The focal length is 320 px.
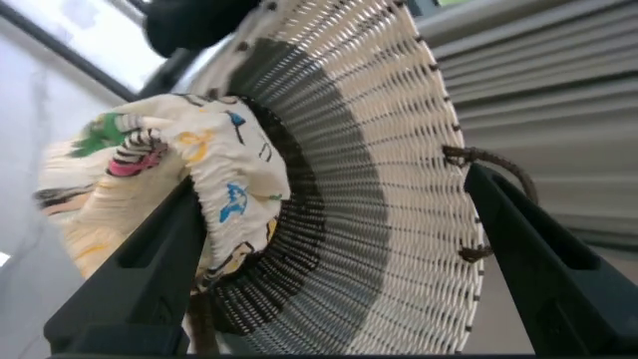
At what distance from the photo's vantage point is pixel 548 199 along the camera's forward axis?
1245 mm

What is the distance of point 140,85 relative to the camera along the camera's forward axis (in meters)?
0.659

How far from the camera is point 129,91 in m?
0.643

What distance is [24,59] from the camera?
54.1 cm

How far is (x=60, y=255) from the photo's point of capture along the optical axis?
561 millimetres

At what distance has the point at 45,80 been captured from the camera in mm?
557

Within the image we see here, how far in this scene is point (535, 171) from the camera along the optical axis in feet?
3.769

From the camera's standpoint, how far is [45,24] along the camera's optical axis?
0.559 metres

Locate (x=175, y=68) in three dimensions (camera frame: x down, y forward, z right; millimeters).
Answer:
(-238, 691, -303)

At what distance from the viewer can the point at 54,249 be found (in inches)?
21.85

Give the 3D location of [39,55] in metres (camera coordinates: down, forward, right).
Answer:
(-0.215, 0.553, -0.482)
